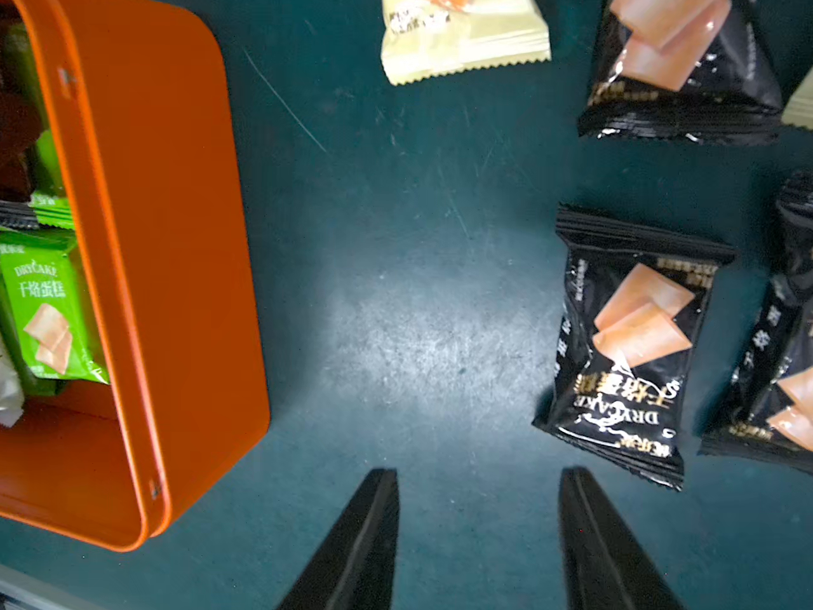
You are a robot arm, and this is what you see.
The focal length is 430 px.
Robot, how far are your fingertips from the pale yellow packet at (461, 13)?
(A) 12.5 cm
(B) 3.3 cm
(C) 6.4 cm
(A) 12.5 cm
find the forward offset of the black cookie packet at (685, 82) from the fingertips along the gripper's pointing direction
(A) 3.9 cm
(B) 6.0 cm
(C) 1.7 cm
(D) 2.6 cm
(B) 6.0 cm
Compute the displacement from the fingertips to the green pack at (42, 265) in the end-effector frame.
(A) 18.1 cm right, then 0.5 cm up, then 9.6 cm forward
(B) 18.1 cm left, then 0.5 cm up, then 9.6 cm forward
(B) 18.1 cm left, then 0.5 cm up, then 9.6 cm forward
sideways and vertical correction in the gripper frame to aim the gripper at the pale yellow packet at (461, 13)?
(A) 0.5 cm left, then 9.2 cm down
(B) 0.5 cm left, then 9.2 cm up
(B) 0.5 cm left, then 9.2 cm up
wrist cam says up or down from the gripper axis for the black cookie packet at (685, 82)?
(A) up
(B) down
(A) up
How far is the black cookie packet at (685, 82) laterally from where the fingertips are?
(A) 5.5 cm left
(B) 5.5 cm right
(B) 5.5 cm right
